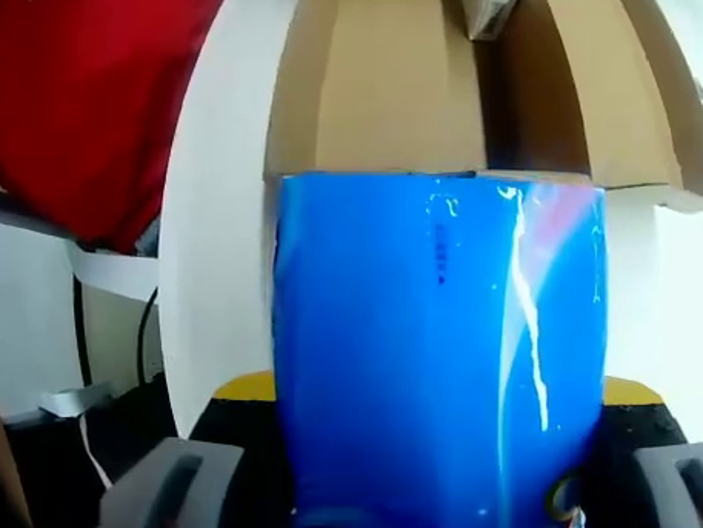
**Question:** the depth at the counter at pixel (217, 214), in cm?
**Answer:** 22.9 centimeters

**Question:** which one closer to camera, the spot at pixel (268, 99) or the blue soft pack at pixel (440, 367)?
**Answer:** The blue soft pack at pixel (440, 367)

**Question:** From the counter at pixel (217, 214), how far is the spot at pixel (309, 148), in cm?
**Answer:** 8.7 centimeters

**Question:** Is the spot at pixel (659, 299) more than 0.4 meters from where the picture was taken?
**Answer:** No

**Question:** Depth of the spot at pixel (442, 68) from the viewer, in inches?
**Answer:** 8.5 inches

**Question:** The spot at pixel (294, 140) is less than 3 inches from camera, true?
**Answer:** No

